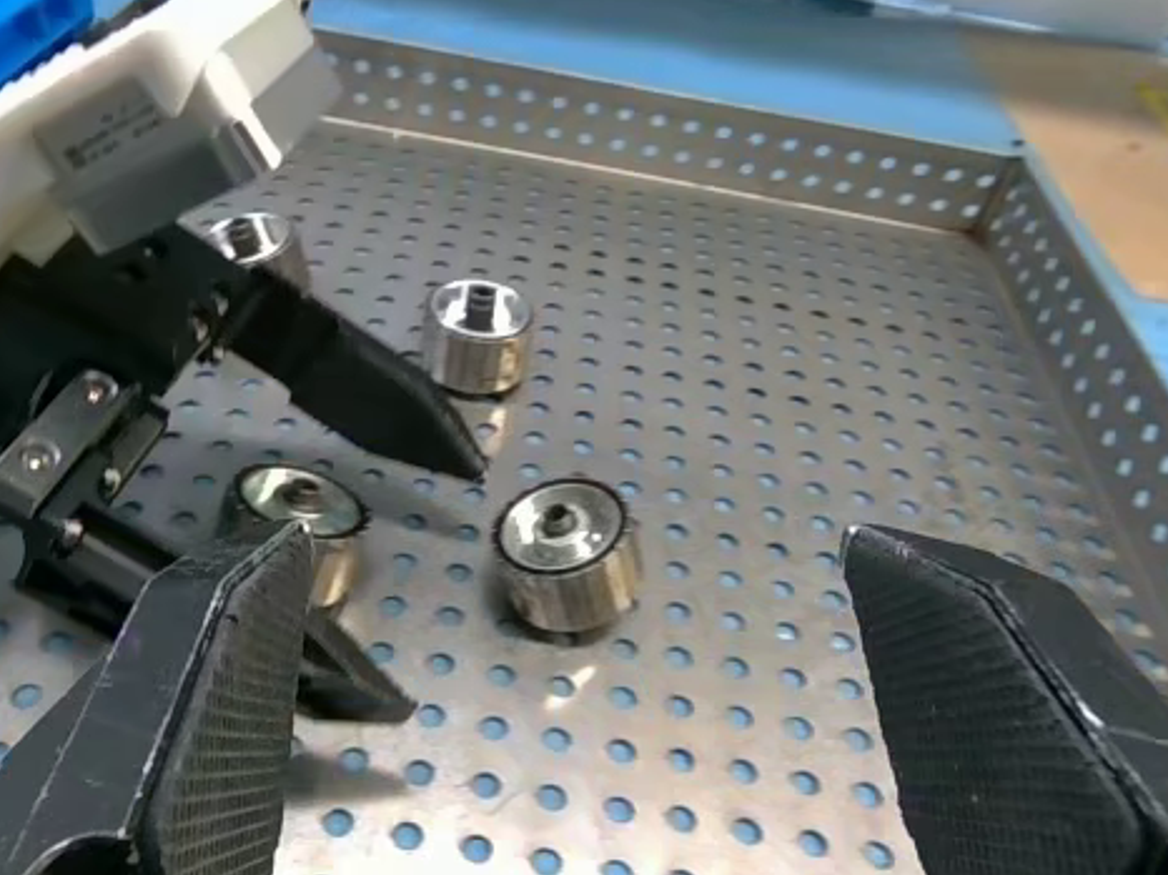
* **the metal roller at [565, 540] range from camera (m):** 0.245
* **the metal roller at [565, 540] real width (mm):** 33
